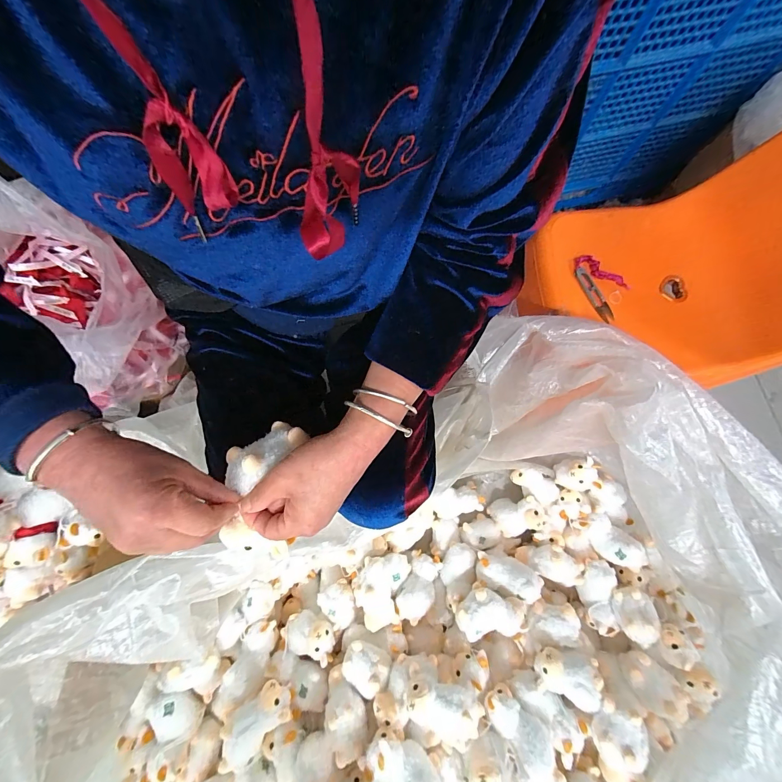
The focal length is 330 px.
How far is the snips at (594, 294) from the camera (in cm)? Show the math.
Opposite edges: (577, 266), (612, 323)
Physical size ~ 11.2 cm
Size in pixels = sqrt((612 - 577)**2 + (323 - 266)**2) = 67 px
Distance from the camera = focal length * physical size / size in pixels = 330 * 11.2 / 67 = 55.2 cm
